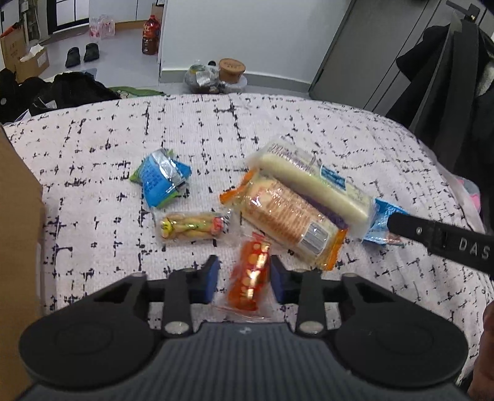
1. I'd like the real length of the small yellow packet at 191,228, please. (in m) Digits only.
0.054
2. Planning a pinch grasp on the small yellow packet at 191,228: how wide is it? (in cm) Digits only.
2.0
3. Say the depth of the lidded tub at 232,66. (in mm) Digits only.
977
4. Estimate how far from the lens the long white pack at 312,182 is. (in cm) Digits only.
19.3
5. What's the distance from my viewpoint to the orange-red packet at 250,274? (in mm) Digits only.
148
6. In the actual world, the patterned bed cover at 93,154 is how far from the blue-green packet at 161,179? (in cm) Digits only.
9.7
